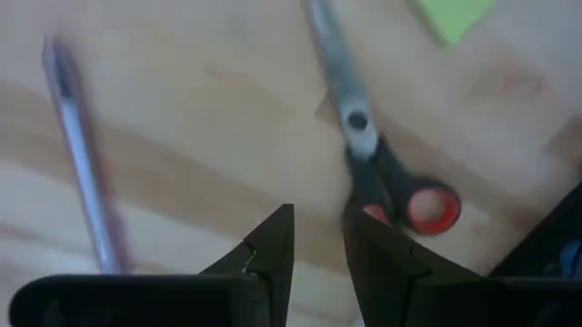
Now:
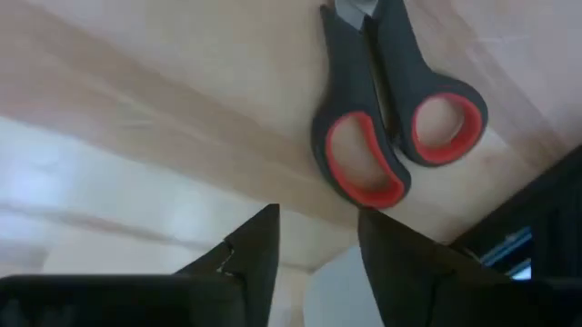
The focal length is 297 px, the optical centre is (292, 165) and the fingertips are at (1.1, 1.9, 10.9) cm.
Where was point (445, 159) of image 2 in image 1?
[436, 231]
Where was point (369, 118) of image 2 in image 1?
[380, 208]
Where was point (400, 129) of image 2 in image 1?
[401, 213]
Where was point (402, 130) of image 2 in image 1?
[402, 213]
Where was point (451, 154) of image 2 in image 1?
[440, 228]
